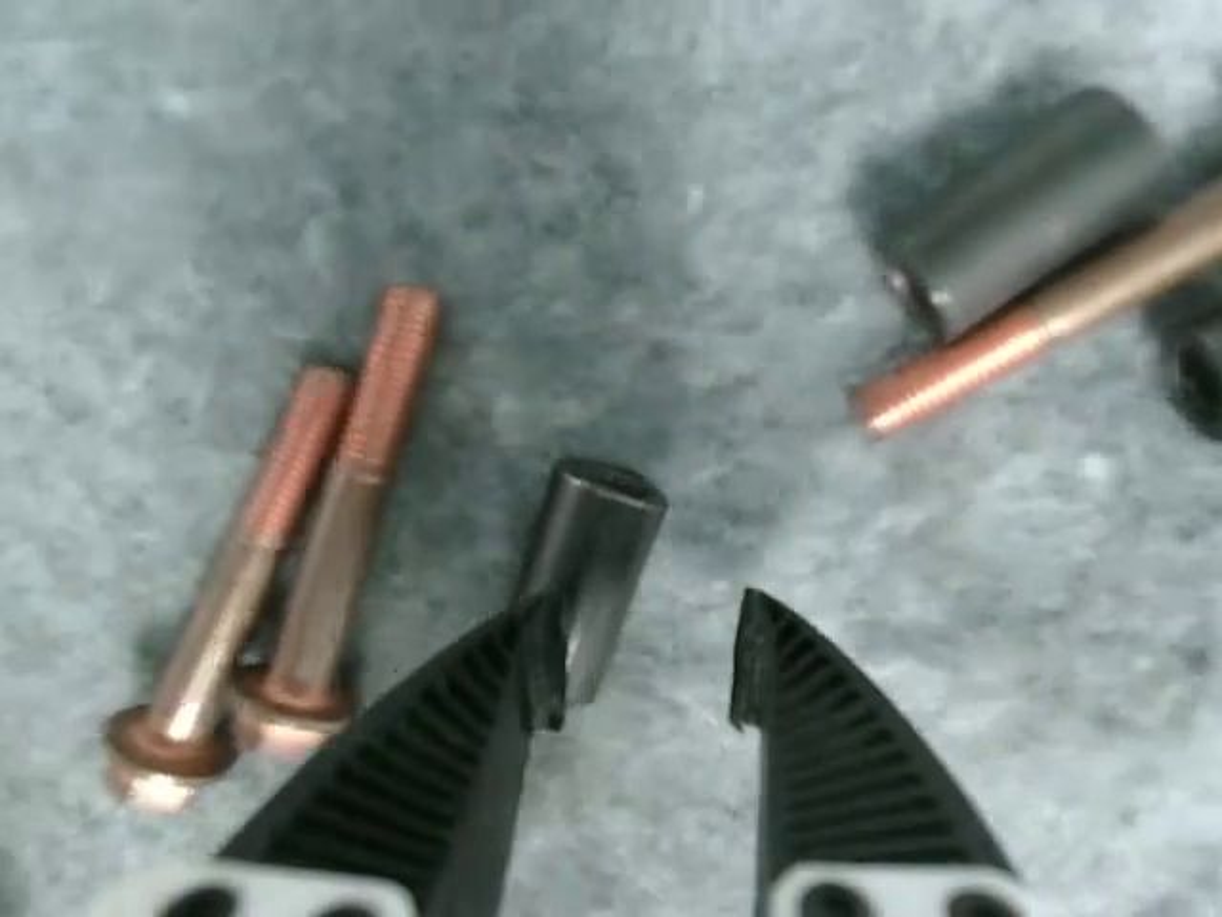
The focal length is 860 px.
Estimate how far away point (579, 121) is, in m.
0.126
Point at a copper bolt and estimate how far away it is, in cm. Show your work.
Pixel: (294, 702)
Endpoints: (272, 751), (438, 320)
Span in the image = √((438 − 272)² + (751 − 320)²) = 462 px
Real span ≈ 6.9 cm
Depth = focal length × real span / span in the image = 860 × 6.9 / 462 = 12.8 cm
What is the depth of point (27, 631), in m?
0.144
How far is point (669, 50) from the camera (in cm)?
12.3
